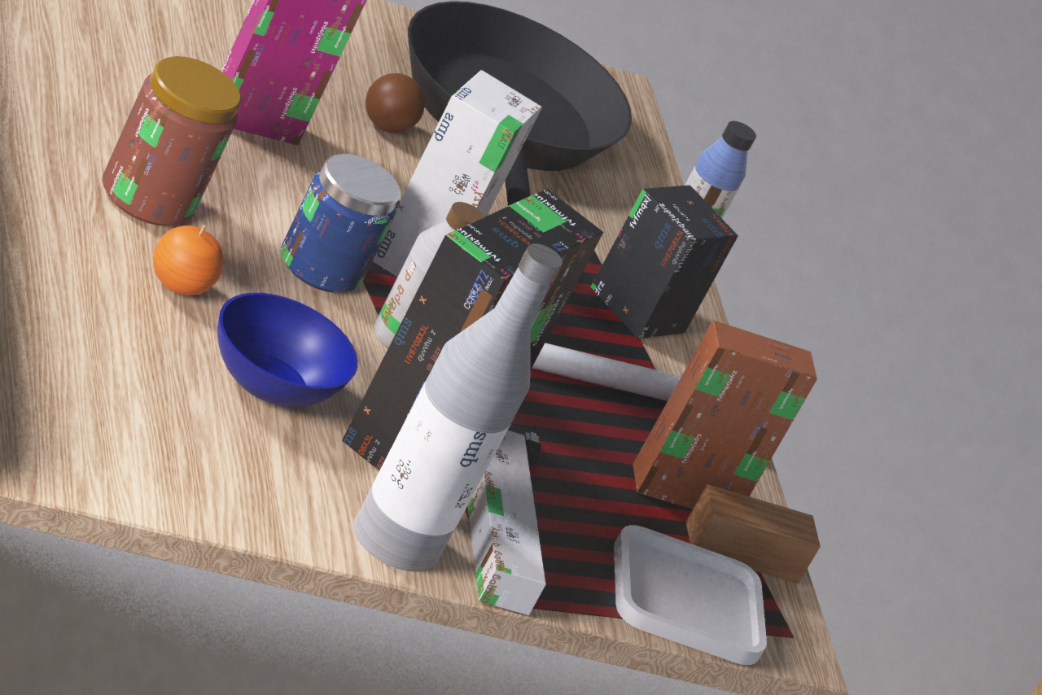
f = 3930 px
<question>If I'm looking through this camera, how far away is the box at (461, 162)?
A. 567 centimeters
B. 347 centimeters
C. 130 centimeters
D. 213 centimeters</question>
<answer>B</answer>
<question>Range to the jar at (341, 223)?
A. 560 centimeters
B. 343 centimeters</question>
<answer>B</answer>
<question>How far is the block at (754, 532) from me, looking through this camera?
A. 685 centimeters
B. 1388 centimeters
C. 2814 centimeters
D. 338 centimeters</question>
<answer>D</answer>
<question>Determine the distance from the jar at (341, 223) to the bowl at (283, 350).
A. 20 centimeters
B. 14 centimeters</question>
<answer>B</answer>
<question>How much farther from the camera is point (92, 614) than the bowl at (283, 350)?
A. 37 centimeters
B. 53 centimeters
C. 26 centimeters
D. 77 centimeters</question>
<answer>D</answer>
<question>please estimate depth for point (820, 567)
A. 1009 centimeters
B. 2127 centimeters
C. 478 centimeters</question>
<answer>C</answer>
<question>How far are the block at (754, 532) and the box at (461, 162) from each other?
A. 42 centimeters
B. 288 centimeters
C. 152 centimeters
D. 80 centimeters</question>
<answer>A</answer>
